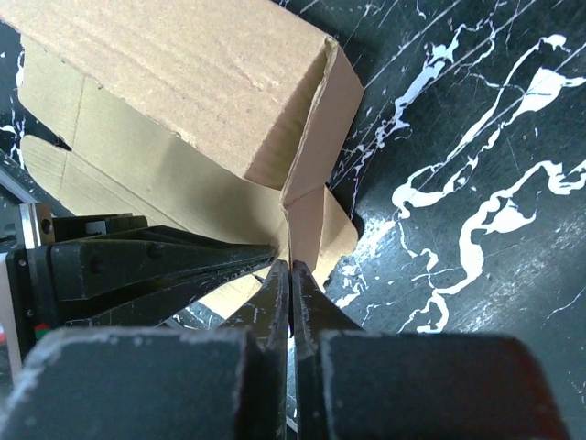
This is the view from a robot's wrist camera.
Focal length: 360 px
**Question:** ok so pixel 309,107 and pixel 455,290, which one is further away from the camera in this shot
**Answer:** pixel 455,290

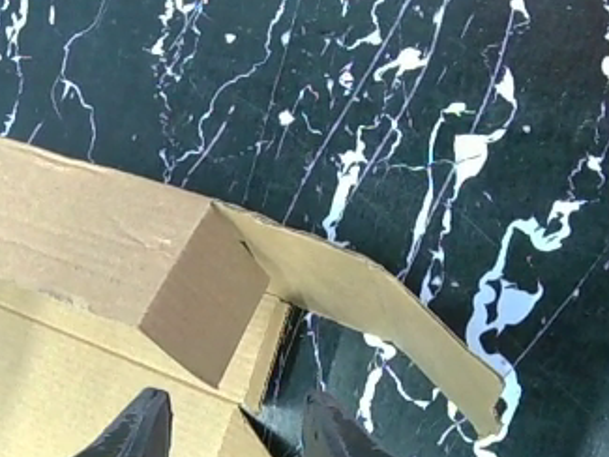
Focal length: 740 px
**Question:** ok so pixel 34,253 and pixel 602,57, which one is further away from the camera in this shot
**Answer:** pixel 602,57

